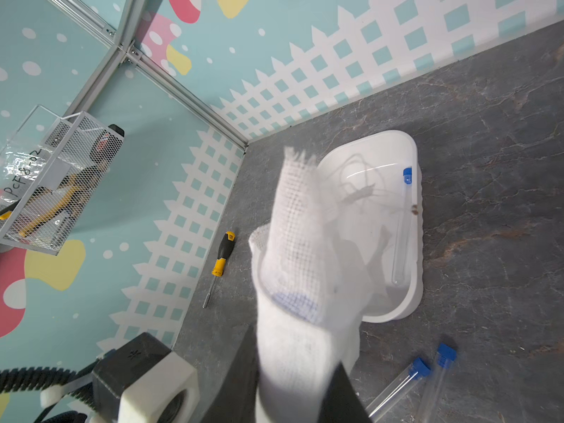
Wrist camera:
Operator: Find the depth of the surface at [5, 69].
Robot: Around 48.8cm.
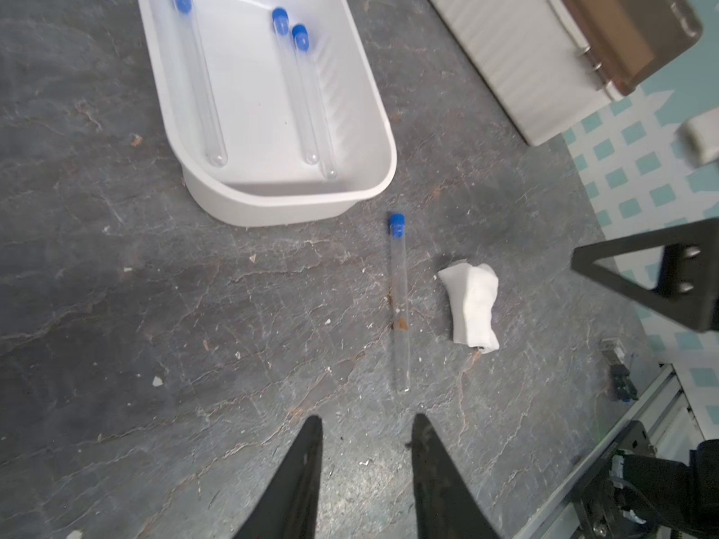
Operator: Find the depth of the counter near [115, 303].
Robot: Around 18.5cm.
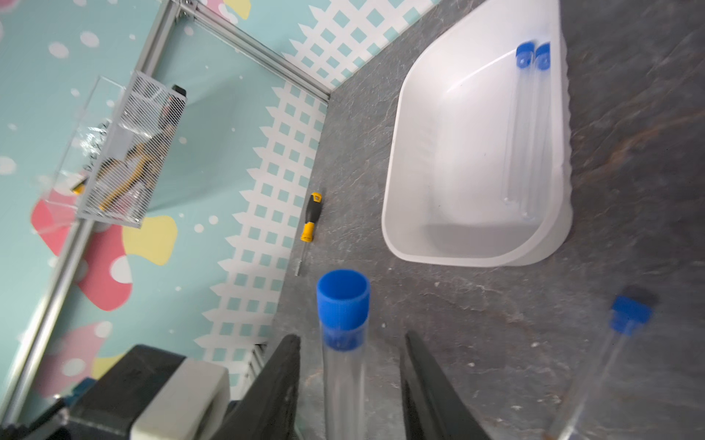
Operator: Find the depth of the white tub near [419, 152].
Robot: Around 32.1cm.
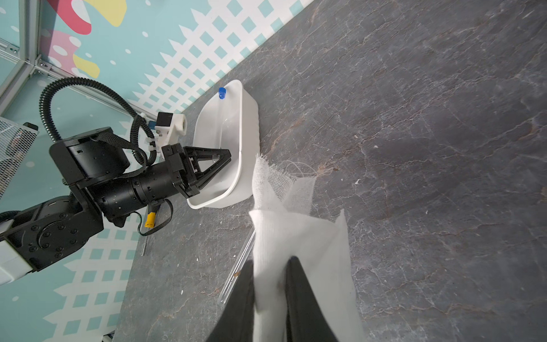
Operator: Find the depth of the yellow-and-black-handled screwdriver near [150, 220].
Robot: Around 59.2cm.
